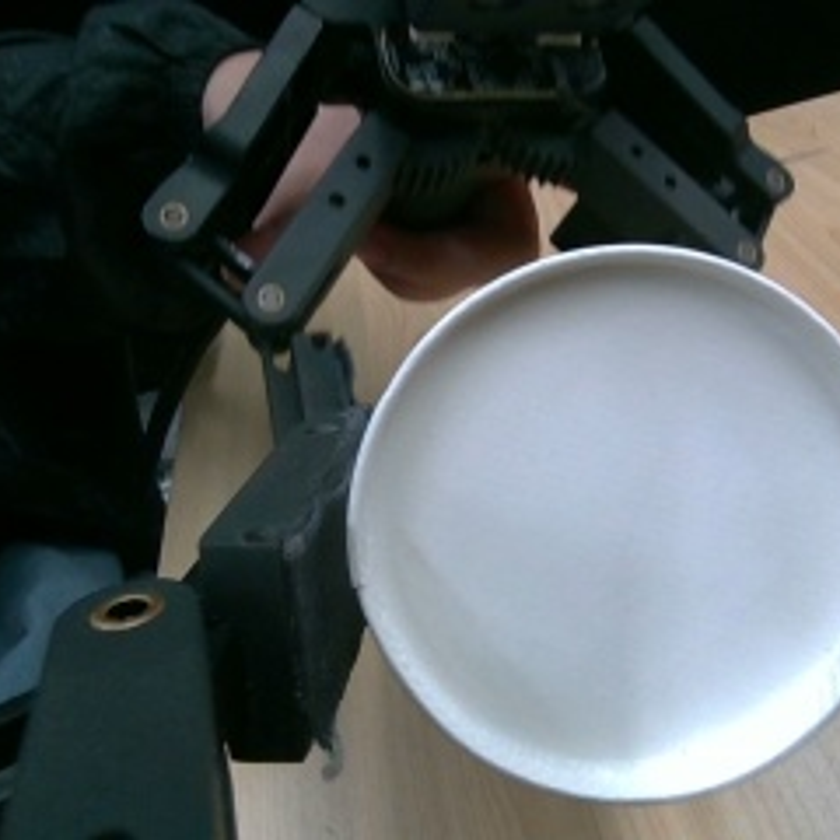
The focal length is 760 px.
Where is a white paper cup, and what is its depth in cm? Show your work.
Pixel: (631, 495)
Edge pixels: (435, 719), (829, 325)
Span in pixels = sqrt((829 - 435)**2 + (719 - 325)**2) = 557 px
Actual span ~ 5.7 cm
Distance from the camera = focal length * actual span / span in pixels = 760 * 5.7 / 557 = 7.8 cm
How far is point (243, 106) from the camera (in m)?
0.15
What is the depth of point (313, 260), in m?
0.15
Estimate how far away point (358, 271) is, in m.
0.46
